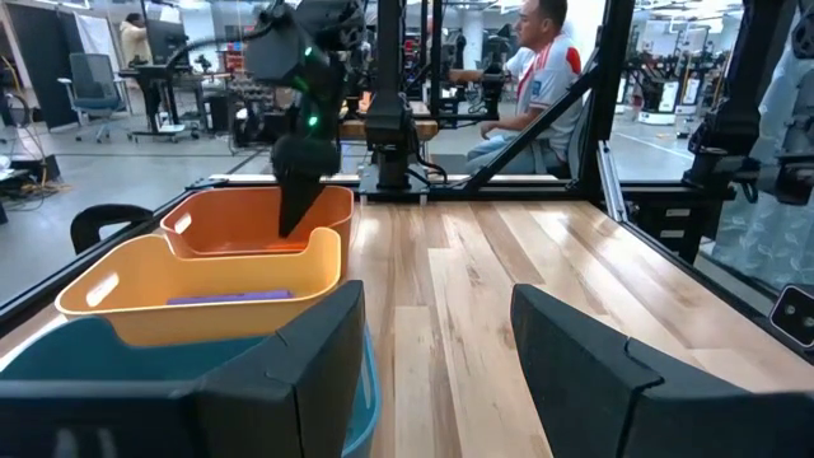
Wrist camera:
<question>Straight-line distance, gripper fingertips to the adjoining yellow bin located at 140,277? Give it in inches.</question>
<answer>Approximately 15.0 inches.</answer>
<question>Is the teal bin located at 80,351 less than 5 inches from where the fingers end? Return a boolean.</question>
<answer>False</answer>
